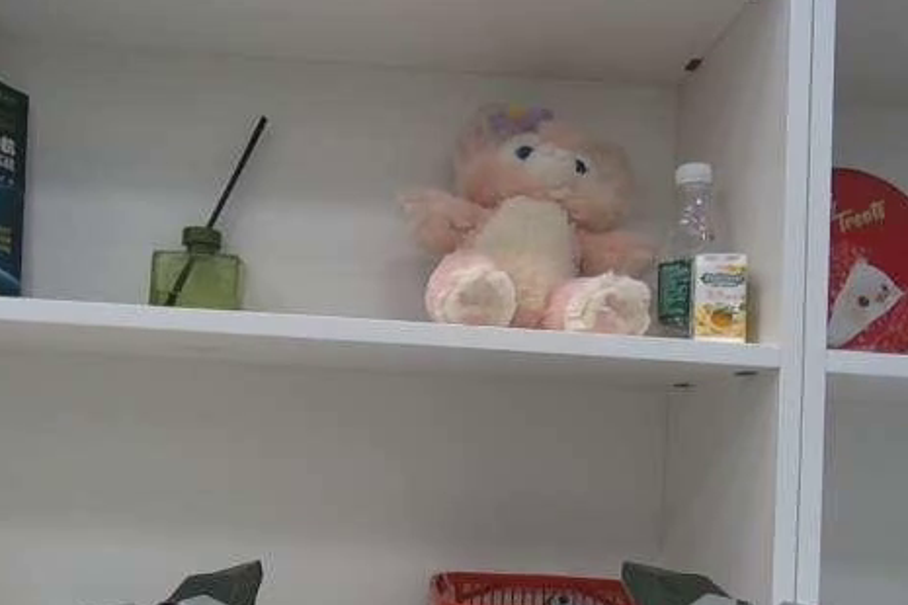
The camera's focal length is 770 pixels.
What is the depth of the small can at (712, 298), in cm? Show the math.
Physical size ≈ 4.4 cm
Edges: (692, 298), (746, 298)
Size in the image = 746 − 692 = 54 px
Depth = focal length × physical size ÷ size in the image = 770 × 4.4 ÷ 54 = 62.7 cm
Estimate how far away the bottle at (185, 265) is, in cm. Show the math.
Physical size ≈ 9.2 cm
Edges: (152, 264), (240, 268)
Size in the image = √((240 − 152)² + (268 − 264)²) = 88 px
Depth = focal length × physical size ÷ size in the image = 770 × 9.2 ÷ 88 = 80.5 cm
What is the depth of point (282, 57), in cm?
83.8
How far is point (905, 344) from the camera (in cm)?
77.4
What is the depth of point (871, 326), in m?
0.776
